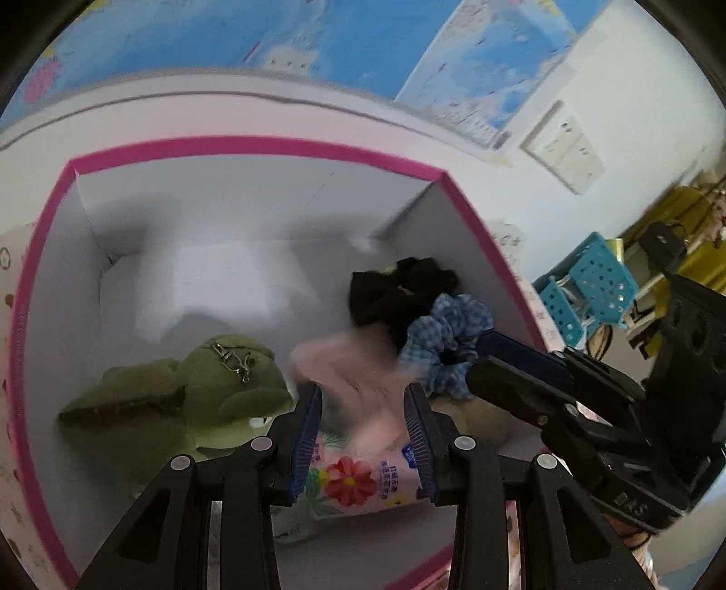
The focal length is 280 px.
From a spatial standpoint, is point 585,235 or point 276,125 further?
point 585,235

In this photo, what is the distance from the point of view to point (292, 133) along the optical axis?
0.17 metres

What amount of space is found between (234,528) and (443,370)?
178 mm

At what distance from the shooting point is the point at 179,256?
18.7 centimetres

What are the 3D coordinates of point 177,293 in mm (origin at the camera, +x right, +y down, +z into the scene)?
(-140, -18, 176)

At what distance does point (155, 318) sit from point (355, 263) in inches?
7.22

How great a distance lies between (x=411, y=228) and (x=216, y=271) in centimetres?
18.5

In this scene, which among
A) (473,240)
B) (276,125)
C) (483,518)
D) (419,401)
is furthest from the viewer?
(473,240)

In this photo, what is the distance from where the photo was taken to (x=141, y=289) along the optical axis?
6.34 inches

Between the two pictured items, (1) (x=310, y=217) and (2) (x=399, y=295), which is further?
(1) (x=310, y=217)

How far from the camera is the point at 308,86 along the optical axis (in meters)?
0.14

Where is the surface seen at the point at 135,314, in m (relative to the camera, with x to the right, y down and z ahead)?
(-0.164, -0.003, 0.152)

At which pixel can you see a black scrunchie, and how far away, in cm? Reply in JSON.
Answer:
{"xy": [399, 291], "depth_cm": 20.3}

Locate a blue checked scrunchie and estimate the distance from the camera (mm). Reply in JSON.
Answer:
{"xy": [447, 345], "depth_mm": 193}

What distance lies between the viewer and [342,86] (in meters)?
0.15

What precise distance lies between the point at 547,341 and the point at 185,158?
48.9 cm

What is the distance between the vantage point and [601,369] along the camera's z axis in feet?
0.41

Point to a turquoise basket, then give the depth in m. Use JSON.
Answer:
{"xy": [590, 291], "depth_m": 0.620}

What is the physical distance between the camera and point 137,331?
0.15 metres

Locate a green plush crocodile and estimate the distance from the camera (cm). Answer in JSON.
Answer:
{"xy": [195, 390], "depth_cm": 10.8}

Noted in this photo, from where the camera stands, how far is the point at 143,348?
0.480ft

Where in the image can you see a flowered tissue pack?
[354,481]
